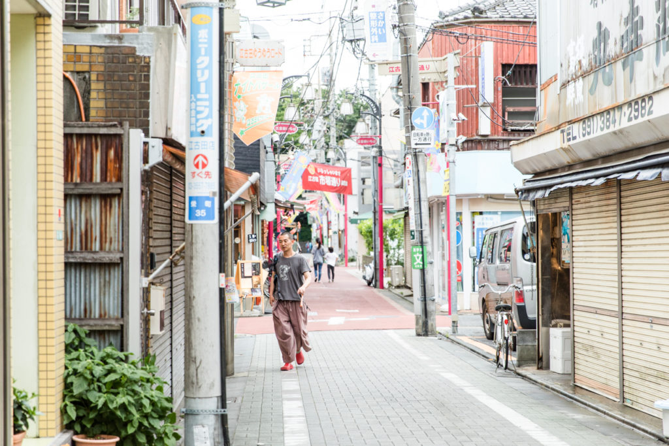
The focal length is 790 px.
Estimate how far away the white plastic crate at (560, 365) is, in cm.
1139.1
